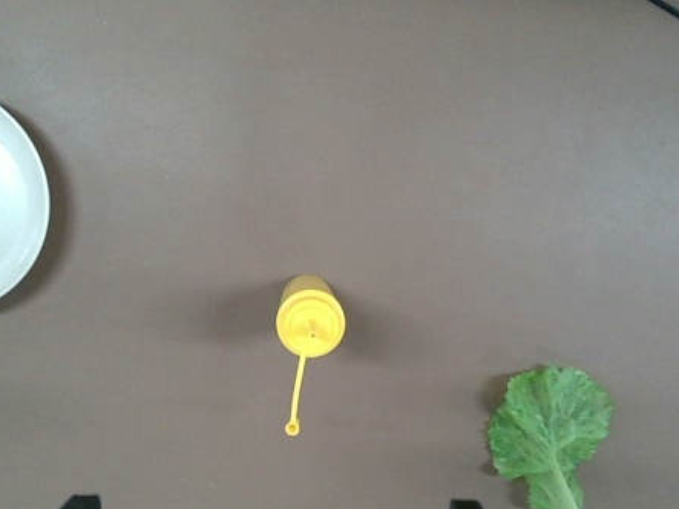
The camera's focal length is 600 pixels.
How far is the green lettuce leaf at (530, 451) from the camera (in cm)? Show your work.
Actual size ≈ 9.2 cm
Opposite edges: (490, 447), (587, 458)
Size in the image = √((587 - 490)² + (458 - 447)²) = 98 px
Depth = focal length × actual size / size in the image = 600 × 9.2 / 98 = 56.3 cm
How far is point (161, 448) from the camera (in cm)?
56.6
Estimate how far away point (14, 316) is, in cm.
54.7
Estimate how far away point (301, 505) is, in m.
0.577
